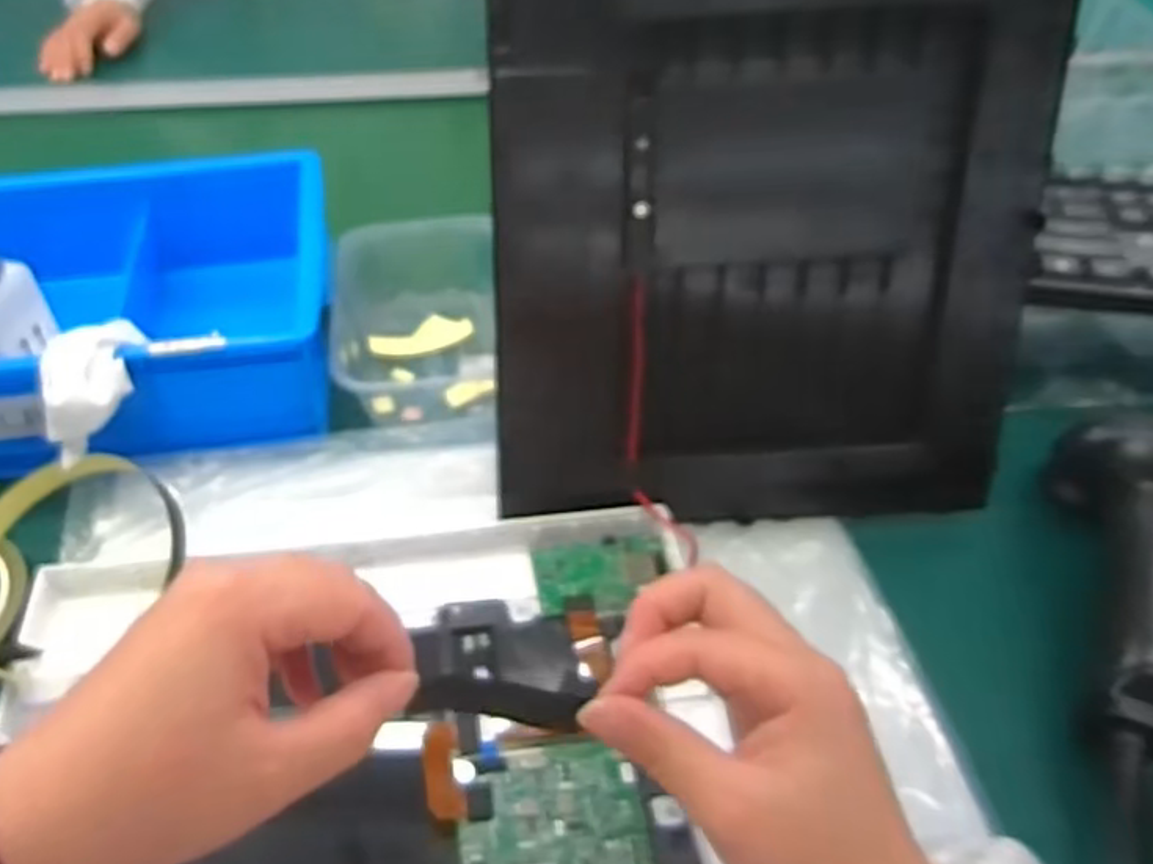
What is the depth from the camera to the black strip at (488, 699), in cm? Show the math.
Edge pixels: (415, 694), (579, 712)
Actual span across the line of sight ≈ 4.9 cm
Apparent span = √((579 − 415)² + (712 − 694)²) = 165 px
Focal length ≈ 910 px
Depth = focal length × actual span / apparent span = 910 × 4.9 / 165 = 27.0 cm
